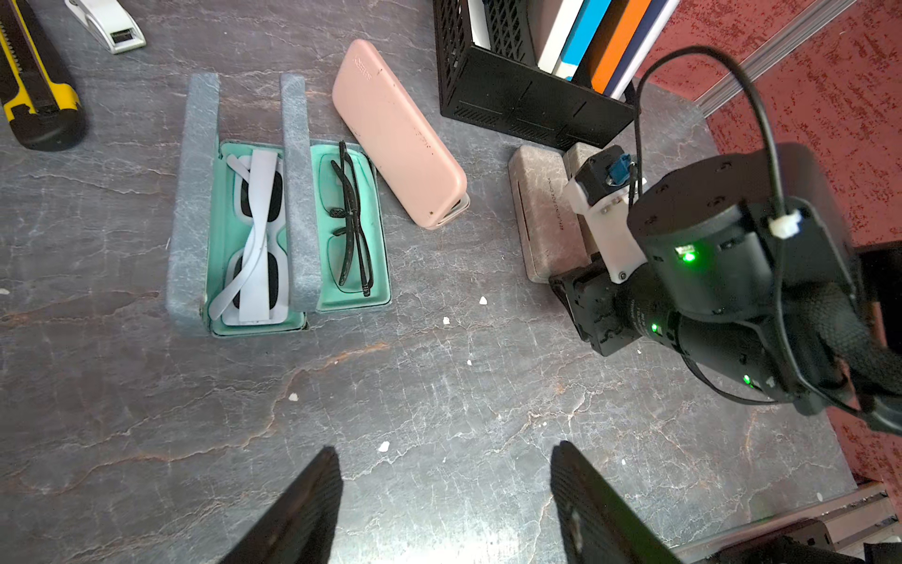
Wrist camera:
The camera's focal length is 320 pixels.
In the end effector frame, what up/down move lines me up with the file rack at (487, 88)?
up by 4.3 inches
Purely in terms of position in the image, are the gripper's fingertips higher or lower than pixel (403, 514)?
higher
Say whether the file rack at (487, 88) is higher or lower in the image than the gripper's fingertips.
higher
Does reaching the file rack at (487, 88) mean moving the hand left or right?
right
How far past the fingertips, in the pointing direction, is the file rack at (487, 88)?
roughly 14.5 inches
